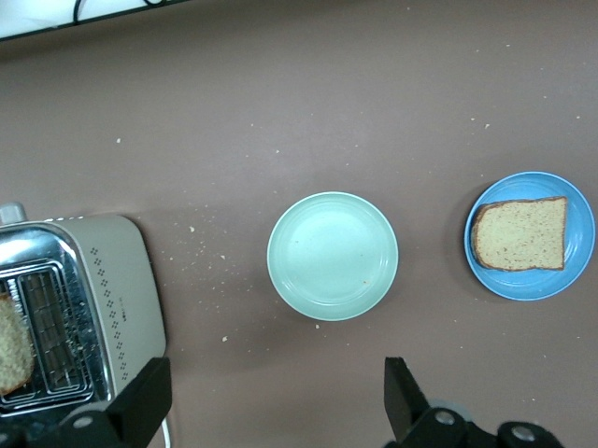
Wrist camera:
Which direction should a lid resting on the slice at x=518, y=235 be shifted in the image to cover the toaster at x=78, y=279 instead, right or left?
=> Left.
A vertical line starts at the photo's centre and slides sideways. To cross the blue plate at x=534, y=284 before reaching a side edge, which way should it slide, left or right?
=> Right.
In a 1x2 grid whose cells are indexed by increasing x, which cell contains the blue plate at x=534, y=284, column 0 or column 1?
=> Column 1.
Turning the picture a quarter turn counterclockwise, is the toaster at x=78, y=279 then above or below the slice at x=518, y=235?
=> Below.
